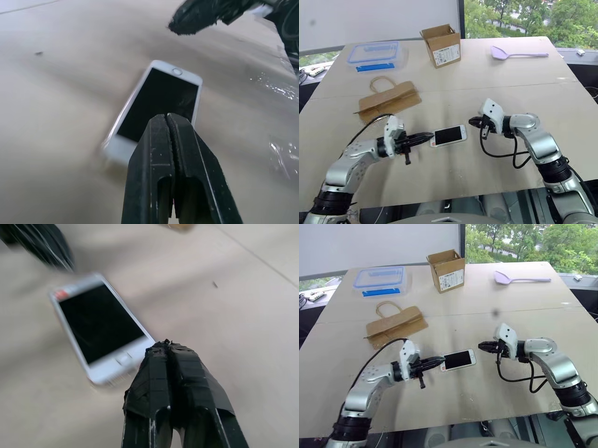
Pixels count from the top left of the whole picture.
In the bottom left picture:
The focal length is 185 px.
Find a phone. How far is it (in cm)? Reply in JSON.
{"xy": [100, 329], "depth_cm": 16.5}
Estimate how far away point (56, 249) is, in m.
0.155
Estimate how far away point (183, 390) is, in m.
0.062
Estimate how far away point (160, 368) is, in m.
0.070
